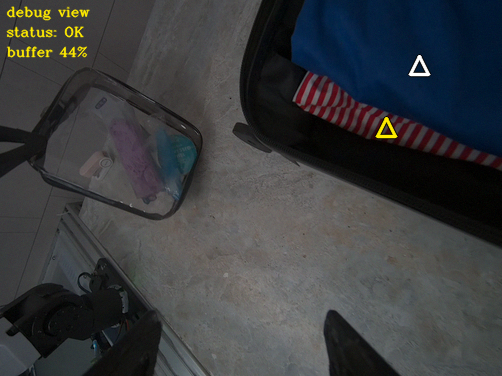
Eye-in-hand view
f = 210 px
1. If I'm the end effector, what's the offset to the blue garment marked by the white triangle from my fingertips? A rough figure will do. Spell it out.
thirteen centimetres right, ten centimetres up and eleven centimetres forward
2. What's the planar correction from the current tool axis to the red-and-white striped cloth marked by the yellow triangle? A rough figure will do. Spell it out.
fourteen centimetres right and six centimetres up
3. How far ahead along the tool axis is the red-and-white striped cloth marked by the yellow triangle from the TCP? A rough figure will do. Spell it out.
fourteen centimetres
